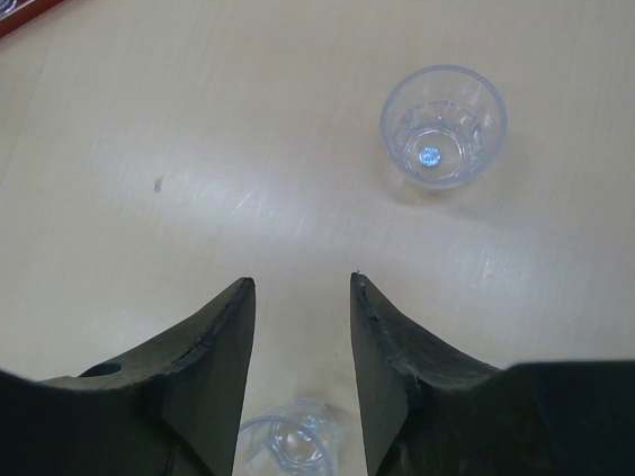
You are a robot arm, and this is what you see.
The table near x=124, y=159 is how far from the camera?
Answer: 34.0 centimeters.
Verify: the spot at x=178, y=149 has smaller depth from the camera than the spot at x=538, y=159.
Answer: Nope.
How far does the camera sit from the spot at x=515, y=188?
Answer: 28.5 centimeters.
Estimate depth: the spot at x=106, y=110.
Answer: 34.7 centimeters.
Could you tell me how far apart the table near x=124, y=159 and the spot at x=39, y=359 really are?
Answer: 16.6 centimeters.
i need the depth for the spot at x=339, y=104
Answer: 31.2 centimeters.
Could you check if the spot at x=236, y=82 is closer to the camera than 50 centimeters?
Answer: Yep.
